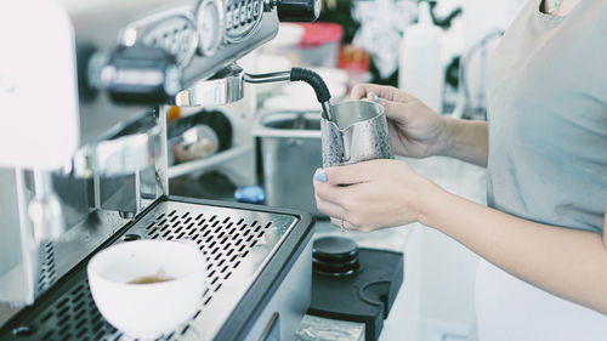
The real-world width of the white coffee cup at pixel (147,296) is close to 0.10 metres.
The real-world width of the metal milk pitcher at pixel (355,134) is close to 0.07 metres.
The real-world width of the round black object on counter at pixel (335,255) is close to 0.06 metres.
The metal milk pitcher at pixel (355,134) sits 1.22 metres from the camera.
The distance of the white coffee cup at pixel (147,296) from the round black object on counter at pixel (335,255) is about 0.52 metres.
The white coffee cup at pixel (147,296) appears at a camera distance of 1.02 metres.
